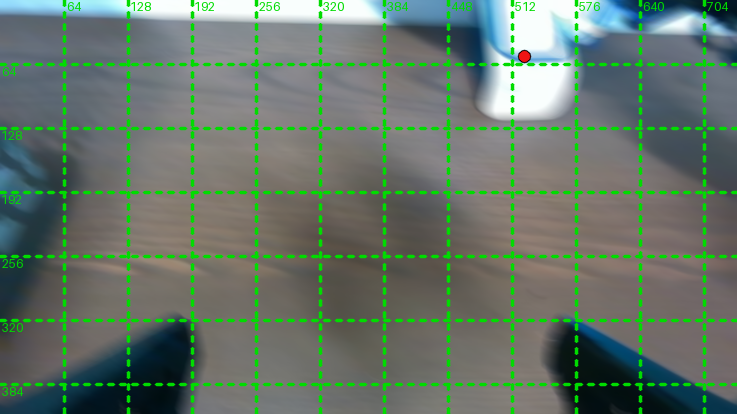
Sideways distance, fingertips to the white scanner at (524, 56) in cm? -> 15.5 centimetres right
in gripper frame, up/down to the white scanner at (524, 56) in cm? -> 4.4 centimetres up
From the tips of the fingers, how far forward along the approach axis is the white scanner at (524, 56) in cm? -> 33.7 centimetres
